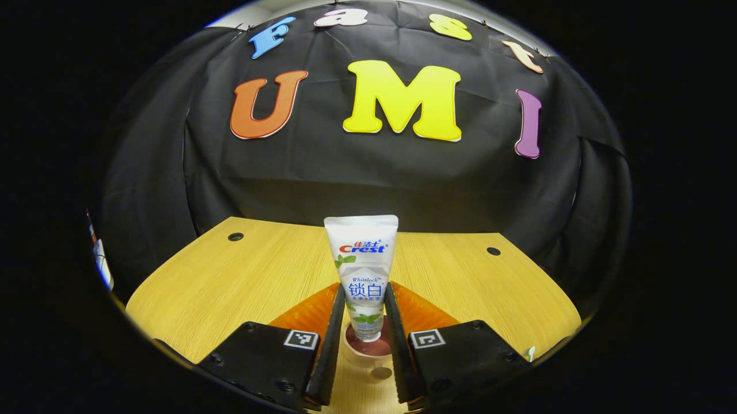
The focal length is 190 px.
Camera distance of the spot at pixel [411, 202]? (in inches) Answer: About 21.7 in.
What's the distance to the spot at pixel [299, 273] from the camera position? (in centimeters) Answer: About 36.2 cm.
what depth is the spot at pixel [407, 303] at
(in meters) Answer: About 0.108 m.
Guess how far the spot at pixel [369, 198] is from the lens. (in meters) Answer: About 0.552 m.
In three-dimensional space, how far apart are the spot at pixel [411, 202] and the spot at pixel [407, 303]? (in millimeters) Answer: About 468 mm.
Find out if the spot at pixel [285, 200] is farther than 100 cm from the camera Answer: No.
